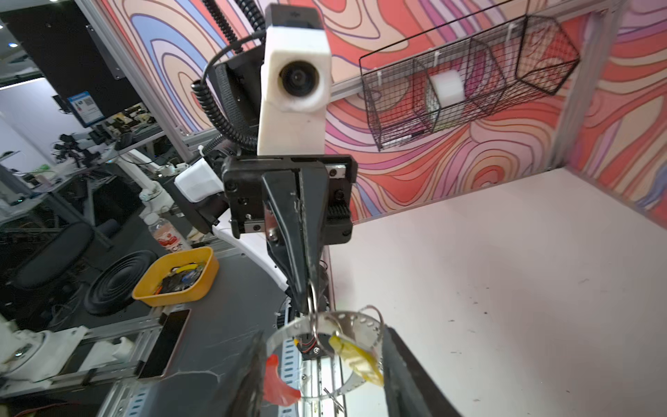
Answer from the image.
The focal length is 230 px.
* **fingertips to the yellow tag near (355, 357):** 32 mm.
